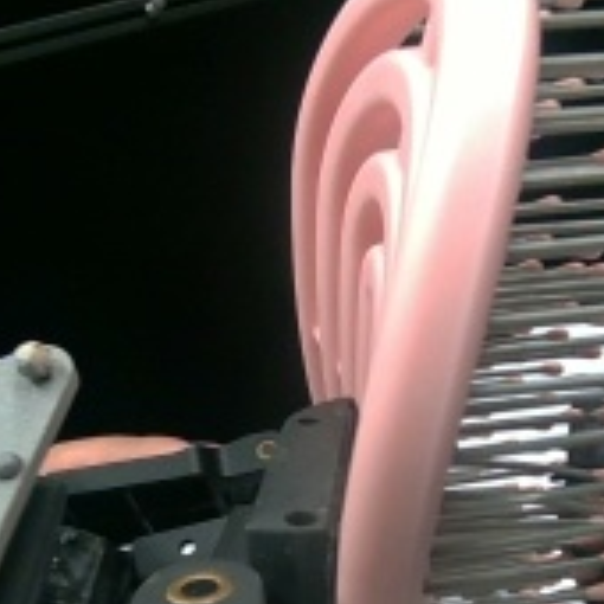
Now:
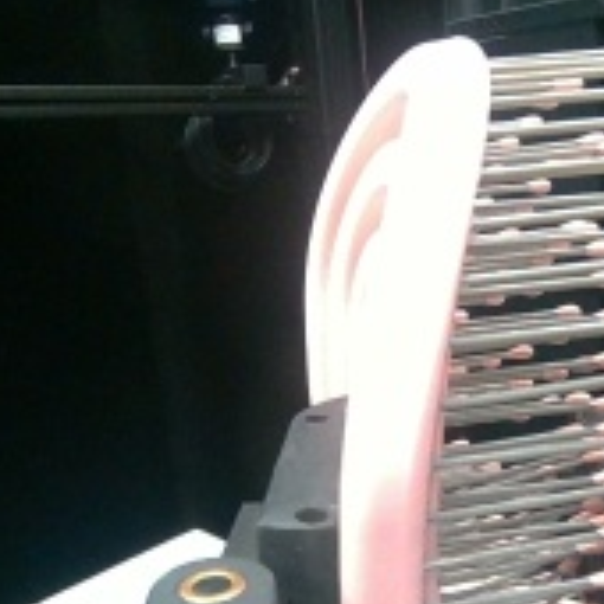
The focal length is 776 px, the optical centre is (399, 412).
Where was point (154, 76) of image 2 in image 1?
out of view
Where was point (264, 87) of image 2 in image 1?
out of view
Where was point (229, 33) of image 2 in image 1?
out of view
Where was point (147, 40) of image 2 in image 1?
out of view
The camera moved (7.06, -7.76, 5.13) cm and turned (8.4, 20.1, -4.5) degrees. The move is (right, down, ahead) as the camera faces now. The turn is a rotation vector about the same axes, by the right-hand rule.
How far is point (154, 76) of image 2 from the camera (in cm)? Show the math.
In image 1: out of view, so can't triangulate
Depth by eye ≈ 113.9 cm
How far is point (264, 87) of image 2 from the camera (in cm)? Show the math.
In image 1: out of view, so can't triangulate
Depth by eye ≈ 124.9 cm
